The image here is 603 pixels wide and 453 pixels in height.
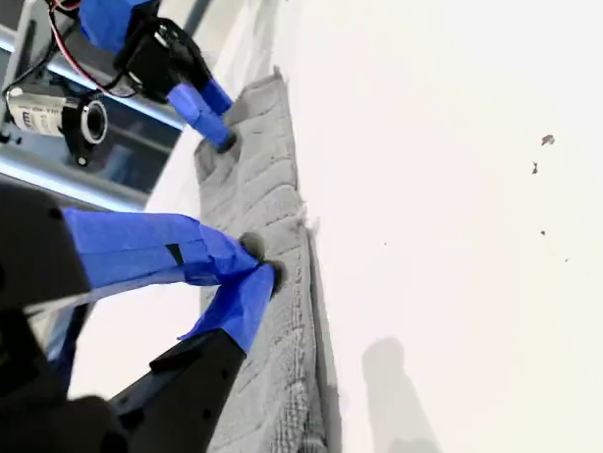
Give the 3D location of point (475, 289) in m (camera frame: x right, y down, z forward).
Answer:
(0.055, 0.020, 0.141)

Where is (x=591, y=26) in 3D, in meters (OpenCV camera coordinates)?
(0.093, -0.064, 0.141)

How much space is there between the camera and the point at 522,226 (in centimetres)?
13.6

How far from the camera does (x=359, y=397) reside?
0.549 ft

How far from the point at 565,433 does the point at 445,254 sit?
2.62 inches

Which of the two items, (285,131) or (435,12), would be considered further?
(285,131)

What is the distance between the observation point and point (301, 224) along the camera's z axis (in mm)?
253

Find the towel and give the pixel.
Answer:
(290,308)

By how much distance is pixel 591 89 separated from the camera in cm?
13.3

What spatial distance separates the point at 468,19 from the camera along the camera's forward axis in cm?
19.9

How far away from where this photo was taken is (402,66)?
0.232 m

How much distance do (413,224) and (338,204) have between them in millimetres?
62

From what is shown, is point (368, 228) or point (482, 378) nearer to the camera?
point (482, 378)

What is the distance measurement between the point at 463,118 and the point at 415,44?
73mm

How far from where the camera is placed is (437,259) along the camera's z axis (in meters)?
0.159

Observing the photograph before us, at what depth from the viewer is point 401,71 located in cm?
23.2

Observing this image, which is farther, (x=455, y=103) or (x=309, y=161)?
(x=309, y=161)
